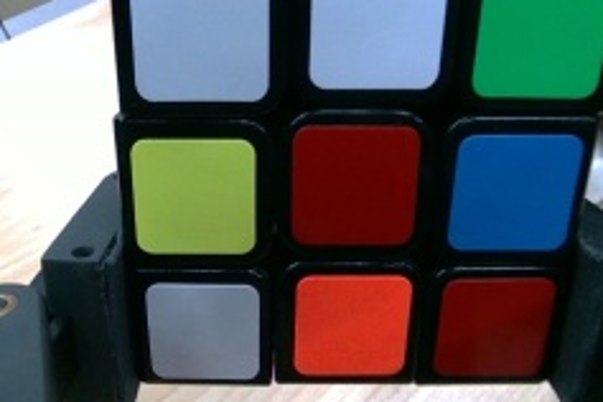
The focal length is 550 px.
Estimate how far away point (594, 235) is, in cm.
7.8
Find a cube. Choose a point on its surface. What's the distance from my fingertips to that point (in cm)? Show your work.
Where the fingertips would meet: pixel (316, 229), depth ≈ 11.4 cm
Cube: pixel (360, 161), depth ≈ 7.4 cm
Ahead = object depth - fingertip depth = 7.4 - 11.4 = -4.0 cm
Right of the fingertips ≈ 0.3 cm
Down from the fingertips ≈ -1.2 cm
Total distance = sqrt(ahead^2 + right^2 + down^2) = sqrt((-4.0)^2 + 0.3^2 + (-1.2)^2) = 4.2 cm
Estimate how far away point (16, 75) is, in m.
0.385
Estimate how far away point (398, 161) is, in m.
0.074
